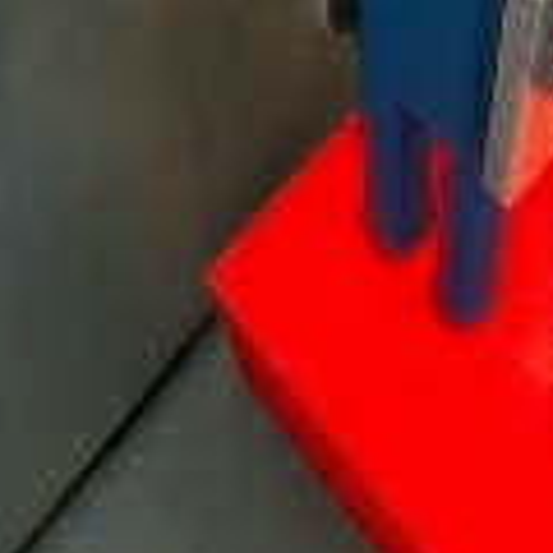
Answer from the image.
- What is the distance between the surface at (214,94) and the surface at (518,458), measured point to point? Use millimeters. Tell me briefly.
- 139mm
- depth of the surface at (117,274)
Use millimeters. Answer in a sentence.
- The camera is 240mm from the surface at (117,274).
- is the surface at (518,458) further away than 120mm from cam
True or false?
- True
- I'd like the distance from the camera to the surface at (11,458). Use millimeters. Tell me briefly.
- Roughly 231mm from the viewpoint.
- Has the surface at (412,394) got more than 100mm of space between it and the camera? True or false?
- True
